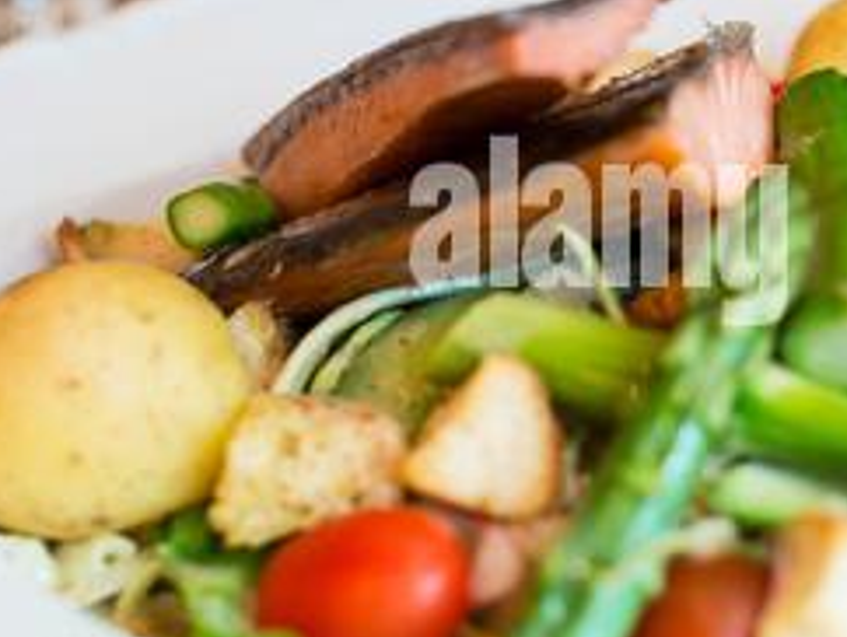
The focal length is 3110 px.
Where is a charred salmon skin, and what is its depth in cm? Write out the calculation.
Position in the image: (589, 138)
Endpoints: (218, 299), (771, 96)
Span in the image = √((771 − 218)² + (299 − 96)²) = 589 px
Real span ≈ 9.1 cm
Distance = focal length × real span ÷ span in the image = 3110 × 9.1 ÷ 589 = 48.0 cm
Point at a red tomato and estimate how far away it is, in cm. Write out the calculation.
Position in the image: (372, 589)
Endpoints: (260, 593), (467, 586)
Span in the image = √((467 − 260)² + (593 − 586)²) = 207 px
Real span ≈ 2.9 cm
Distance = focal length × real span ÷ span in the image = 3110 × 2.9 ÷ 207 = 43.6 cm
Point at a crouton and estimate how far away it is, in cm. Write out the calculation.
Position in the image: (302, 467)
Endpoints: (211, 505), (400, 432)
Span in the image = √((400 − 211)² + (505 − 432)²) = 203 px
Real span ≈ 3.0 cm
Distance = focal length × real span ÷ span in the image = 3110 × 3.0 ÷ 203 = 46.0 cm
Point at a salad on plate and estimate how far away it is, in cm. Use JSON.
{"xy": [635, 376], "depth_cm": 46.4}
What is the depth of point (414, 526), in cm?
44.5
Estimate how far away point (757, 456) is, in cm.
45.3
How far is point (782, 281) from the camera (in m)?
0.46
